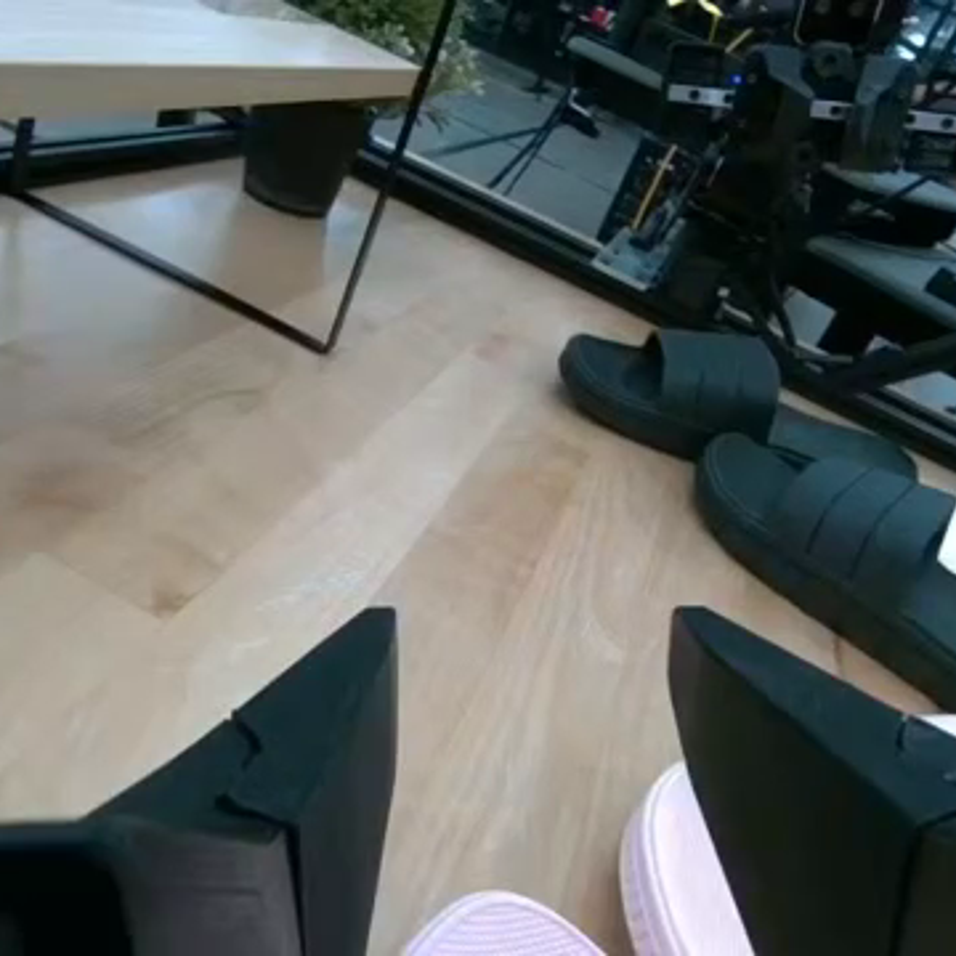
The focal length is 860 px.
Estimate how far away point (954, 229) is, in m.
1.216
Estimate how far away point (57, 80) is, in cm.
20.5
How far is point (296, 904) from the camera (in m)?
0.062
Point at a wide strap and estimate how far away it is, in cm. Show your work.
Location: (718, 362)
Edge pixels: (663, 371), (777, 392)
Apparent span = sqrt((777 - 663)^2 + (392 - 371)^2) = 116 px
Physical span: about 7.1 cm
Distance from the camera = focal length * physical span / apparent span = 860 * 7.1 / 116 = 52.6 cm
